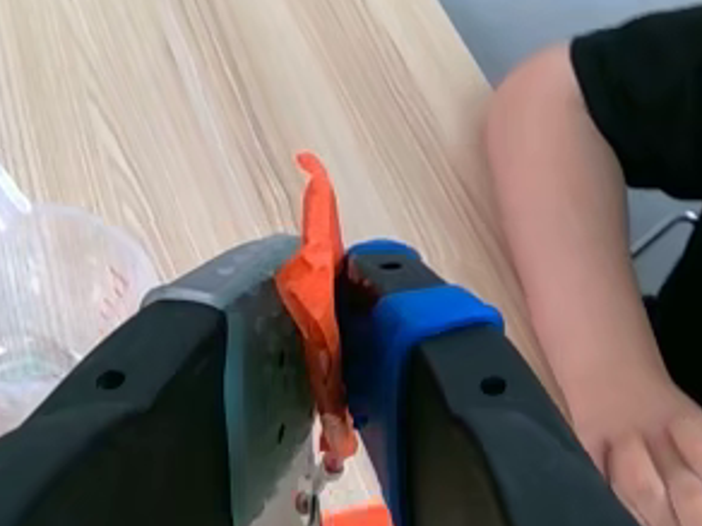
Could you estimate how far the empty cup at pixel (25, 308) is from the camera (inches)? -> 17.6
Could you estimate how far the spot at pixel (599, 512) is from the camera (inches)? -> 2.8
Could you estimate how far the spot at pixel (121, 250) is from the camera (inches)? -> 16.2
